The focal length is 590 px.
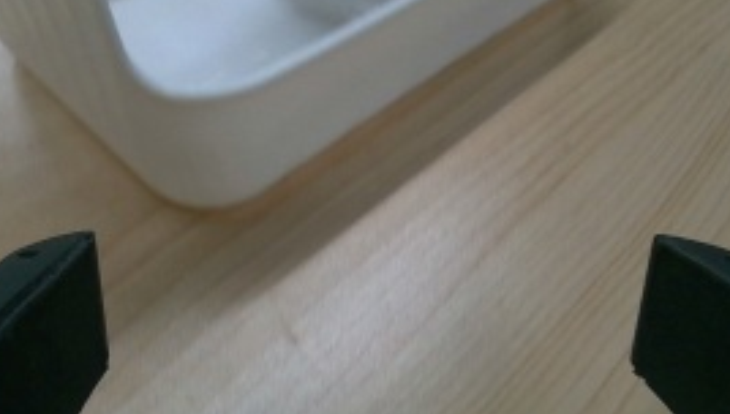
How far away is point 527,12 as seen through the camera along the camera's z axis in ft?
0.755

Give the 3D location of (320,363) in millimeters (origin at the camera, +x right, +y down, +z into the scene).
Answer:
(-11, 38, 143)

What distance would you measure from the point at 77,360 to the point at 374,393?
75mm

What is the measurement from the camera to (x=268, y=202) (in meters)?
0.173

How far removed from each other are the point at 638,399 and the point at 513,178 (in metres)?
0.073

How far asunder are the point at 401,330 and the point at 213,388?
4.9cm

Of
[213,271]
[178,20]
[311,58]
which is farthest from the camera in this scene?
[178,20]

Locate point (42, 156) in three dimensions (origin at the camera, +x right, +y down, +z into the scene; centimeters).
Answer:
(-10.0, -1.6, 17.6)

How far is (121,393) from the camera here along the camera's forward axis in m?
0.133

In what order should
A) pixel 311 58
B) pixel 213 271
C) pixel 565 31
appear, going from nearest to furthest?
pixel 311 58, pixel 213 271, pixel 565 31

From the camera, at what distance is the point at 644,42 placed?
0.806 feet

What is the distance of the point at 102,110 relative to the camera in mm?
149

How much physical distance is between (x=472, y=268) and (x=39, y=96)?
15.2 centimetres

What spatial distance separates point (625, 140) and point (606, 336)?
7.9cm

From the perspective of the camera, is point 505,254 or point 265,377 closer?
point 265,377

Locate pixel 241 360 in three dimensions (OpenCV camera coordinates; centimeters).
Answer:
(-3.0, 3.7, 14.1)

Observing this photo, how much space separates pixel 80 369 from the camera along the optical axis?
0.273 feet

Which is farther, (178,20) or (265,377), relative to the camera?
(178,20)

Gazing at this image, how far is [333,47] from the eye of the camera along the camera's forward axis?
0.455 feet

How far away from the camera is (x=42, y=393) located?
7.3 centimetres

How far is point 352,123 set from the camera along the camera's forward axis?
17.8 cm

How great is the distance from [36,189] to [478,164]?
13.5 cm

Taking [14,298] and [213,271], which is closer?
[14,298]
